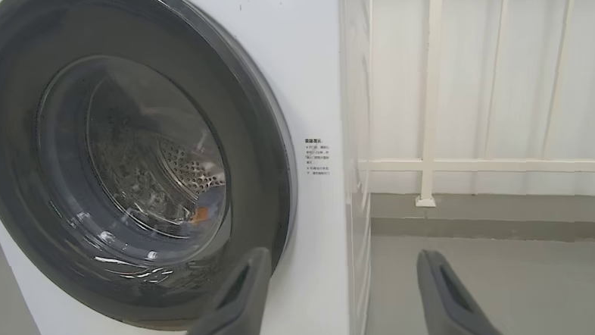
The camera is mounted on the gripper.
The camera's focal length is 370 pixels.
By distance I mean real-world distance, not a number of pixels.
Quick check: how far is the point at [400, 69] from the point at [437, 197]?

45.7 cm

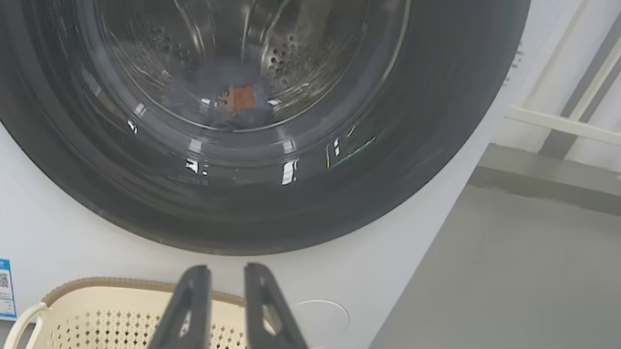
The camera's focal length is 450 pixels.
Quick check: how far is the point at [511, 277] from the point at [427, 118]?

73.0 cm

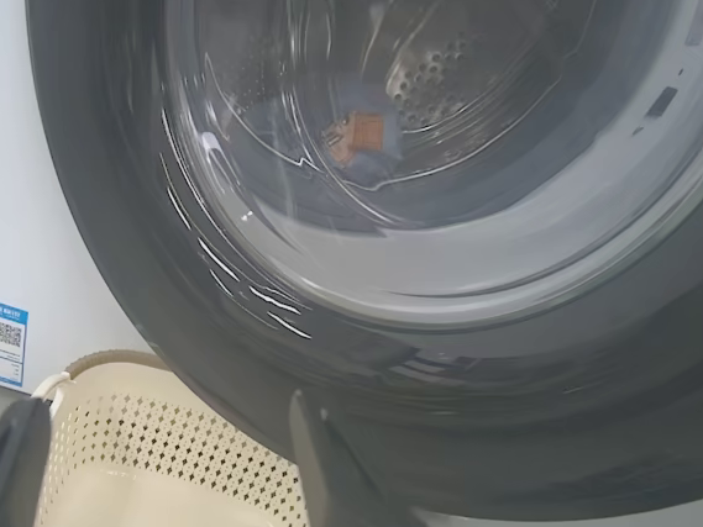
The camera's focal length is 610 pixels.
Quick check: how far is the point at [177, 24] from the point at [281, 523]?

45.1 cm

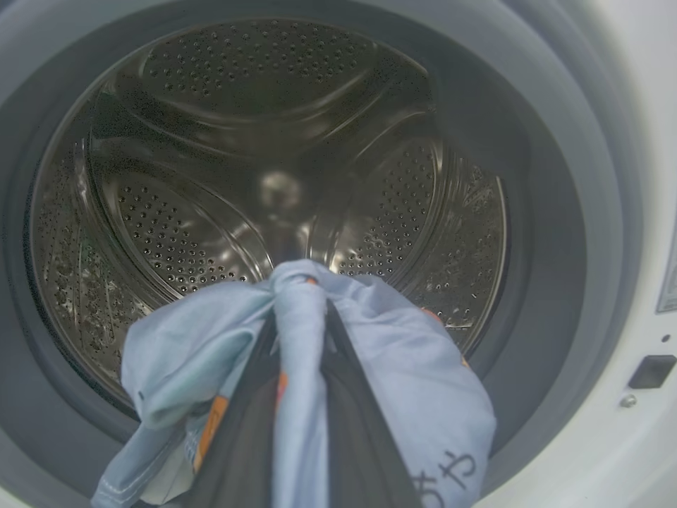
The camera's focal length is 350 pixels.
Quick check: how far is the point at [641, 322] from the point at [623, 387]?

3.8 cm

